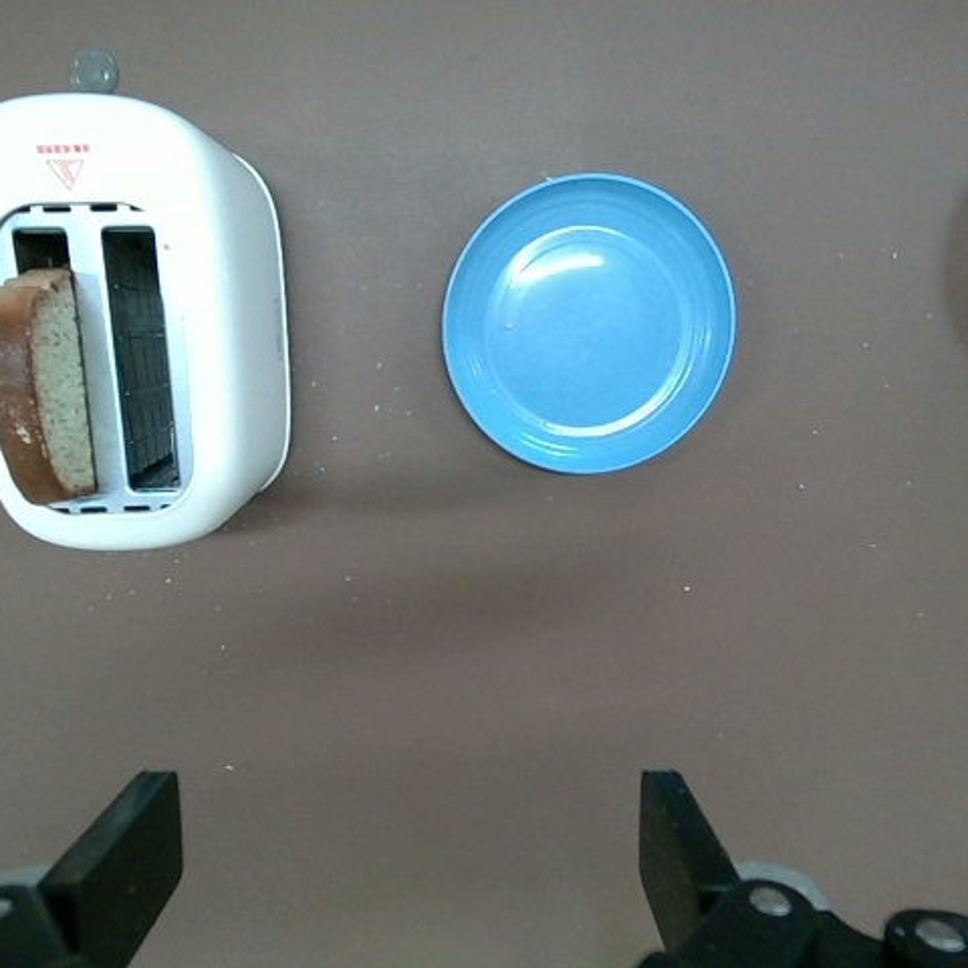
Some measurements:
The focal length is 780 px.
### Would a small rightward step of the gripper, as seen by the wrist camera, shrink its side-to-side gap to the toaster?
no

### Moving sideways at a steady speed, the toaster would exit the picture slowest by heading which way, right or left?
right

